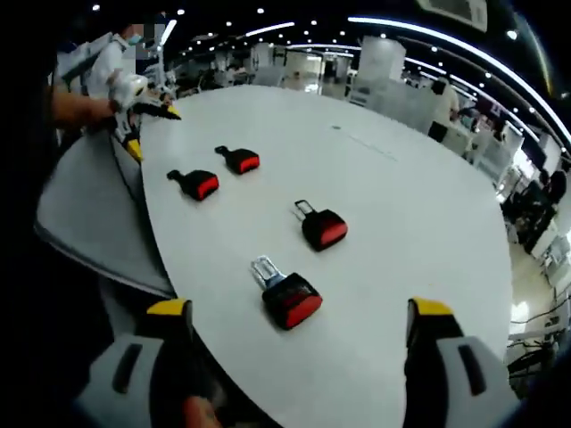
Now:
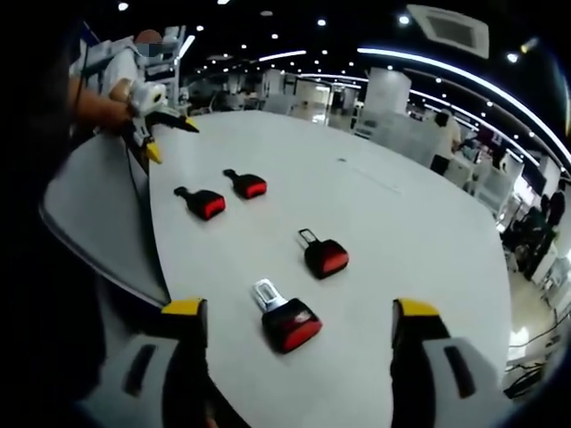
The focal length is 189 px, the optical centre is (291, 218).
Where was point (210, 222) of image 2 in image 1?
[204, 202]
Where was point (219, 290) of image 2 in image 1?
[218, 270]
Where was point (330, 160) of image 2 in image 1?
[324, 129]
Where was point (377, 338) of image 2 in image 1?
[379, 311]
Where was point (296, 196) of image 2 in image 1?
[291, 167]
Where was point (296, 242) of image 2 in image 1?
[293, 213]
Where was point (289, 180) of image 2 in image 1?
[283, 151]
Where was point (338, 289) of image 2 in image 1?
[338, 261]
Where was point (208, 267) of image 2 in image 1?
[205, 248]
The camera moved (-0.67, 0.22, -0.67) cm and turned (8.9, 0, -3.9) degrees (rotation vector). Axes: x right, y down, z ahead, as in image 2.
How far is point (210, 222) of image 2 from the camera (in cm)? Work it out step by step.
Same point in image 1: (204, 202)
Lens distortion: too large to triangulate
Depth by eye ≈ 30.8 cm
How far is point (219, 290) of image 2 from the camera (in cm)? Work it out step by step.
Same point in image 1: (218, 270)
Lens distortion: too large to triangulate
Depth by eye ≈ 21.2 cm
